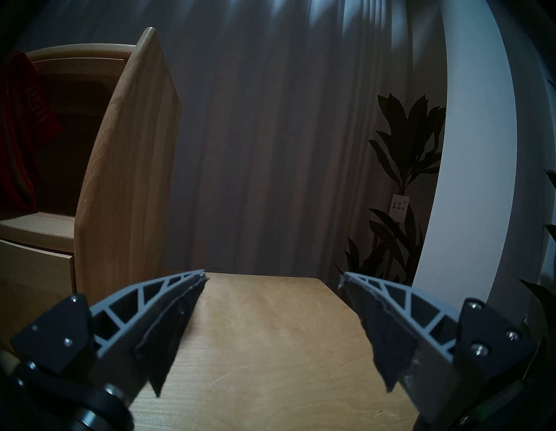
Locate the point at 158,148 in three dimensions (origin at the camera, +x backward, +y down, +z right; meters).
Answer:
(-0.334, -0.109, -0.194)

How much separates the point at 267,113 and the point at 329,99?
38.5cm

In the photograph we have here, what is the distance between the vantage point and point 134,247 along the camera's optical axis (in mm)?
273

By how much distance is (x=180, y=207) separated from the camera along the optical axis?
1.01 m

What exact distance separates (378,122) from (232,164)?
93.6 centimetres

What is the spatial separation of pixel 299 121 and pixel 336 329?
103.1cm

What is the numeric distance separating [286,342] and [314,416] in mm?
131

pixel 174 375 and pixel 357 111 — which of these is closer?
pixel 174 375

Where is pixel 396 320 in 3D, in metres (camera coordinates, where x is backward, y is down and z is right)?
(-0.067, 0.037, 0.042)

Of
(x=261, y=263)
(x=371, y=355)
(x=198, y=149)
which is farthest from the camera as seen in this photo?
(x=261, y=263)

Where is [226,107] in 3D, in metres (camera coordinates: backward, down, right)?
(-1.023, -0.529, -0.242)

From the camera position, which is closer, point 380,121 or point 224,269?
point 224,269

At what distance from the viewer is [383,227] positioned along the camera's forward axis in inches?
37.47

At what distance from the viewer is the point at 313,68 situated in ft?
3.63

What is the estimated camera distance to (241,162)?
1062 millimetres

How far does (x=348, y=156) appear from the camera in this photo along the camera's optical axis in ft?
3.95

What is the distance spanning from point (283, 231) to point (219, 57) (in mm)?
975

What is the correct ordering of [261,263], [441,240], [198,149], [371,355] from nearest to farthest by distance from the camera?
1. [371,355]
2. [441,240]
3. [198,149]
4. [261,263]

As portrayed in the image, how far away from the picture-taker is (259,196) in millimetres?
1092

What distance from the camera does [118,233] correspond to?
0.21 m

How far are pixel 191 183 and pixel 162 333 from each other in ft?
3.37

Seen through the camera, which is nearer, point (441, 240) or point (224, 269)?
point (441, 240)

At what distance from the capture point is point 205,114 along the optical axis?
3.289ft
